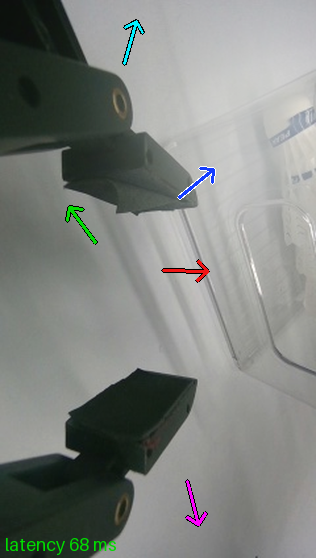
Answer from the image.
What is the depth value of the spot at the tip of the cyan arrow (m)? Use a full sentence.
By my estimate, the spot at the tip of the cyan arrow is 0.127 metres from the camera.
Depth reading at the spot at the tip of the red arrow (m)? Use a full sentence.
The spot at the tip of the red arrow sits 0.171 metres from the camera.
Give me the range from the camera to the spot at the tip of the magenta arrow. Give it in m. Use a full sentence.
In this image, the depth of the spot at the tip of the magenta arrow is roughly 0.200 metres.
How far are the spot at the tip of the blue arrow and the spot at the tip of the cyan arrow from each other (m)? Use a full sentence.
The spot at the tip of the cyan arrow lies at a distance from the spot at the tip of the blue arrow of about 0.076 metres.
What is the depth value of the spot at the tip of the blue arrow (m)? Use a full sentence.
The picture puts the spot at the tip of the blue arrow at a depth of 0.163 metres.
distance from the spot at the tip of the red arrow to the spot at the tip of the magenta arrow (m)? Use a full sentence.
The direct distance between the spot at the tip of the red arrow and the spot at the tip of the magenta arrow works out to 0.180 metres.
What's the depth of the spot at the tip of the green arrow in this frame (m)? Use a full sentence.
The range from the camera to the spot at the tip of the green arrow is 0.123 metres.
